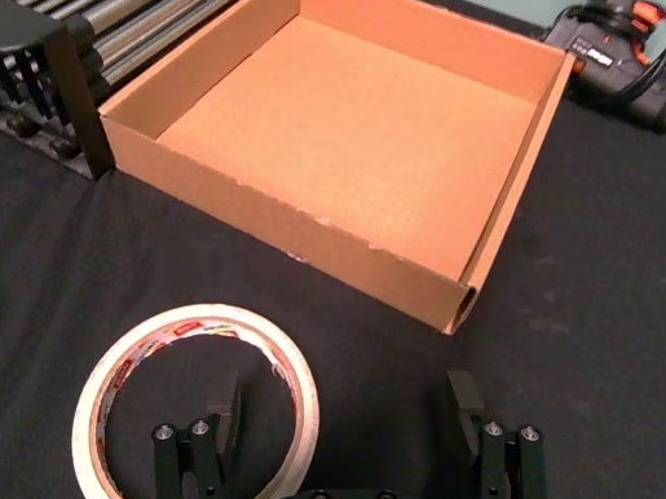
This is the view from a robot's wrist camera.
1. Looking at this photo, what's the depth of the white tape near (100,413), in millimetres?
about 195 millimetres
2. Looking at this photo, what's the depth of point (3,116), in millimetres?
about 286 millimetres
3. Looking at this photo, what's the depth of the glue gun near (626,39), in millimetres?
about 317 millimetres
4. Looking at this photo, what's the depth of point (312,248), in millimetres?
about 237 millimetres
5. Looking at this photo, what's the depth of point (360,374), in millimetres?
about 218 millimetres
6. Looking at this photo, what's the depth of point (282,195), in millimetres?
about 273 millimetres
